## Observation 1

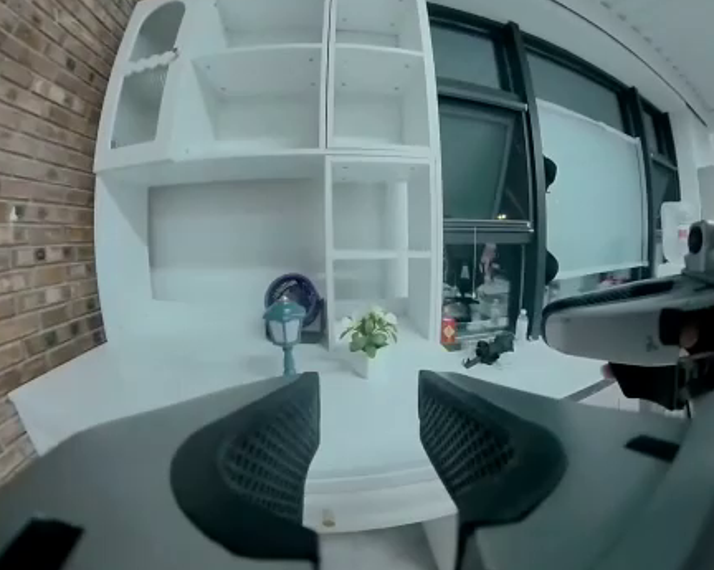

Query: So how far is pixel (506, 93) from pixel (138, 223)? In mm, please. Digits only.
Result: 2001
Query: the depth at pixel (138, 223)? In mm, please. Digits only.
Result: 715
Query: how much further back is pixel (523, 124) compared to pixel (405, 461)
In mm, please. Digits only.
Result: 857
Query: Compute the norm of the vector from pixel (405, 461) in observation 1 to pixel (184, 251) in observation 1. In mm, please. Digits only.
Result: 965
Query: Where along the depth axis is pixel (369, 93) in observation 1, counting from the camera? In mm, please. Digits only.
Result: 727
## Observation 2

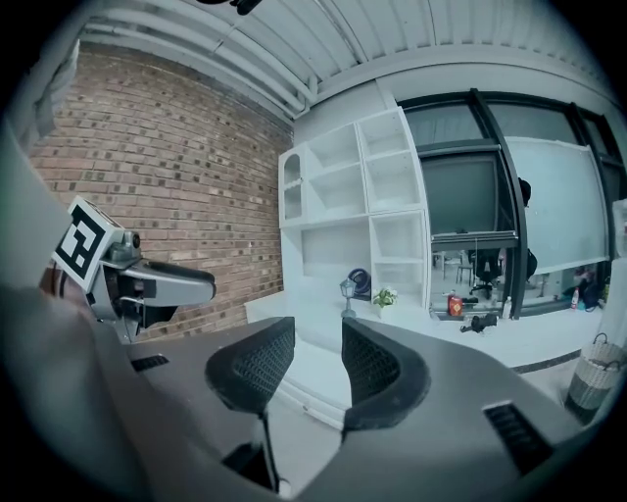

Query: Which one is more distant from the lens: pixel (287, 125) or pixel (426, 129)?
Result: pixel (287, 125)
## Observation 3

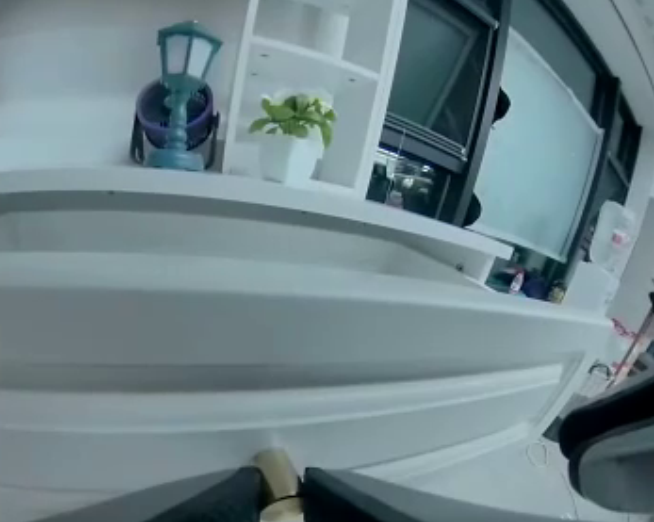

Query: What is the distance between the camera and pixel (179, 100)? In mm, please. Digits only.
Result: 310
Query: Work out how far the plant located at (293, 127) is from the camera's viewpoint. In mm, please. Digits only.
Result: 392
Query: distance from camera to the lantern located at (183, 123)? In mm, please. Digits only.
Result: 321
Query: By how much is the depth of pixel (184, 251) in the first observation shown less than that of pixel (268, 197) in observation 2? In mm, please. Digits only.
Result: 409
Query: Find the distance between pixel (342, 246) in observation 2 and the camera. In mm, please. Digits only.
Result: 1196
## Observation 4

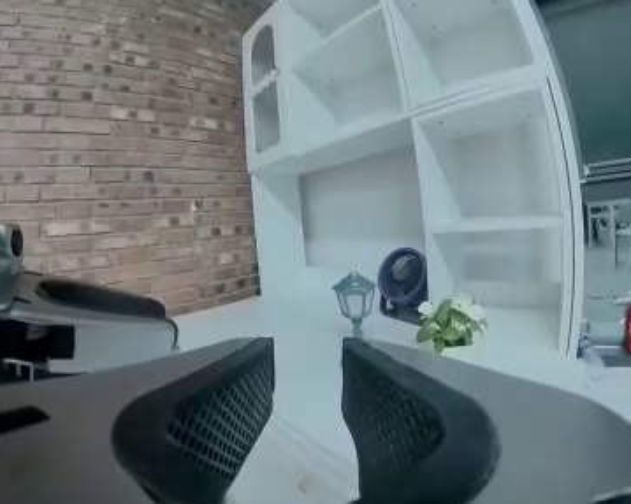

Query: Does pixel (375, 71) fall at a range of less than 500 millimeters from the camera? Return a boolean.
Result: false
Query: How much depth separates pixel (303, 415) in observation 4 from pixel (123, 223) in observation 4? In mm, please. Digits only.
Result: 432
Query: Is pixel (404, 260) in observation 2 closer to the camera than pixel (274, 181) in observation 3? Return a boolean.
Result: false
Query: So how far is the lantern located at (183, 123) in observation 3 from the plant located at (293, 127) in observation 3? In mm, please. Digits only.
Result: 144
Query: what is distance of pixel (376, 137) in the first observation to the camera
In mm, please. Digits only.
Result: 783
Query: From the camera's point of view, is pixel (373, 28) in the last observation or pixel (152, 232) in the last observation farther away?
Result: pixel (152, 232) in the last observation
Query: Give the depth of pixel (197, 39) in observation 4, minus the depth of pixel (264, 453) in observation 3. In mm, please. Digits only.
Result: 833
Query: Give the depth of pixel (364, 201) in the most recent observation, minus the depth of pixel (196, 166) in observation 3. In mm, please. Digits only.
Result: 682
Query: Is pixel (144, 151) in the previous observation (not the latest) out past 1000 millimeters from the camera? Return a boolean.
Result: false
